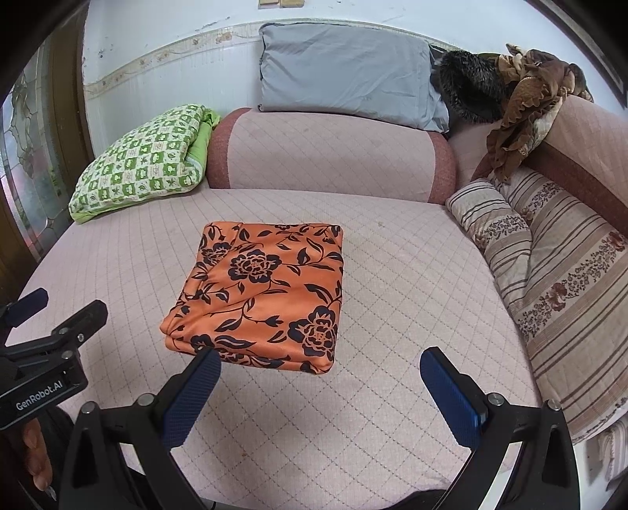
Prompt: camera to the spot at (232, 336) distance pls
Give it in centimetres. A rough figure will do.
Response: Roughly 27 cm.

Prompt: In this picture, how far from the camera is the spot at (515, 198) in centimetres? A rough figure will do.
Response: That's 48 cm.

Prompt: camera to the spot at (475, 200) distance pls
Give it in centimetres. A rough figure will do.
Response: Close to 54 cm.

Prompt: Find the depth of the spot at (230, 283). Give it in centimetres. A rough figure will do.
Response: Maybe 34 cm.

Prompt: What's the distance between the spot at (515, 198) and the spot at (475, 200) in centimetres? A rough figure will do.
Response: 13 cm

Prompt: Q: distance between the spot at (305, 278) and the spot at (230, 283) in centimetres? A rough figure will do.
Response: I get 11 cm.

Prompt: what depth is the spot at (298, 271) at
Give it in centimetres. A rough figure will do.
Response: Approximately 36 cm.

